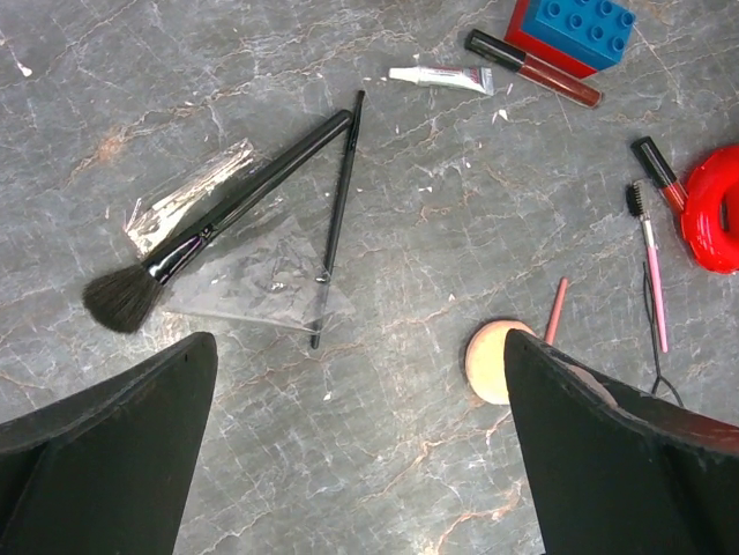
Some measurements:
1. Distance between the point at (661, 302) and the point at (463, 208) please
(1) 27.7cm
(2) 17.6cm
2
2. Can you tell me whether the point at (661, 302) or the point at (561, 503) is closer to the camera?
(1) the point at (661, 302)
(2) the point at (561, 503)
2
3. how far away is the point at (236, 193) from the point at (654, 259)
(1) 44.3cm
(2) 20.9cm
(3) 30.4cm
3
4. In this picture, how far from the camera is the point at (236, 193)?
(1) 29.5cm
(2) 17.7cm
1
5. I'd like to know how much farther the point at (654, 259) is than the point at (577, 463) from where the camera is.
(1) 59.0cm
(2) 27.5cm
2
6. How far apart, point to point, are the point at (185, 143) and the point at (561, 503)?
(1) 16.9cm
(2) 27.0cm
2
